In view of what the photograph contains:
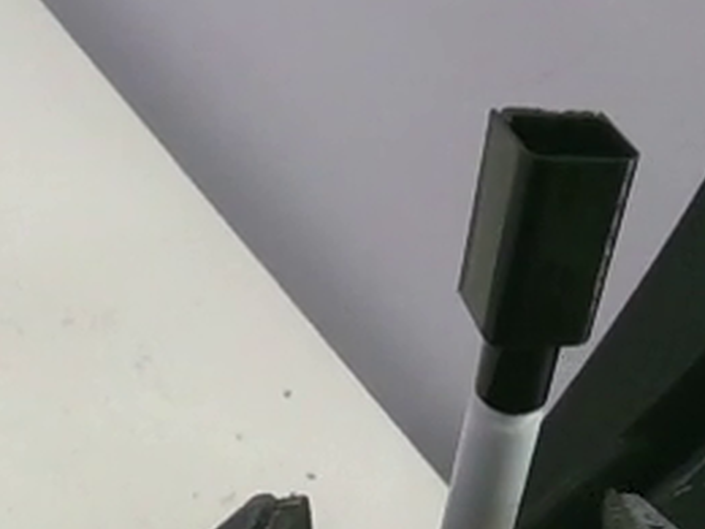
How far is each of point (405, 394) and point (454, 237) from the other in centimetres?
12.6

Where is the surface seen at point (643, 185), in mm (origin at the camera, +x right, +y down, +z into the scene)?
(192, -51, 696)

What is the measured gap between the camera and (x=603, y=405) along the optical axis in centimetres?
16.5

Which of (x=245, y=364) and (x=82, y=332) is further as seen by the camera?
(x=245, y=364)

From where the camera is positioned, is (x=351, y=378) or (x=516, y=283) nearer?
(x=516, y=283)

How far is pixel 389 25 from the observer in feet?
2.435

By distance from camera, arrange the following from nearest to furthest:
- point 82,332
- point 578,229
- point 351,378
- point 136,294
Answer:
1. point 578,229
2. point 82,332
3. point 136,294
4. point 351,378

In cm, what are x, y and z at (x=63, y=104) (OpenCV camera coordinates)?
(-18.8, -10.3, 73.6)

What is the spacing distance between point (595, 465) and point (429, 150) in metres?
0.602

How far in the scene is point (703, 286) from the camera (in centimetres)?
16.8

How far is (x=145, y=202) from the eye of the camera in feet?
2.410

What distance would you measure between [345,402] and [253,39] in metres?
0.265

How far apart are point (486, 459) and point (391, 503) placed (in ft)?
1.997

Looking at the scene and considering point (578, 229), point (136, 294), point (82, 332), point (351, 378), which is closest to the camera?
point (578, 229)

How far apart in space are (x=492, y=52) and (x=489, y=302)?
2.055 ft

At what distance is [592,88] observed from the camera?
0.696 m

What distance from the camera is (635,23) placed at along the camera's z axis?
0.675 metres

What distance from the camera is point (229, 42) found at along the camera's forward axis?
2.597 feet

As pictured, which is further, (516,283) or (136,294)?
(136,294)

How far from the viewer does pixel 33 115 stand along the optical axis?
0.707m

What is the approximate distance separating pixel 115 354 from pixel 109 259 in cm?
7.7

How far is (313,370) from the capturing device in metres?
0.751

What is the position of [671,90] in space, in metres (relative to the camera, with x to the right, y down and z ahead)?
(0.203, -0.110, 0.675)
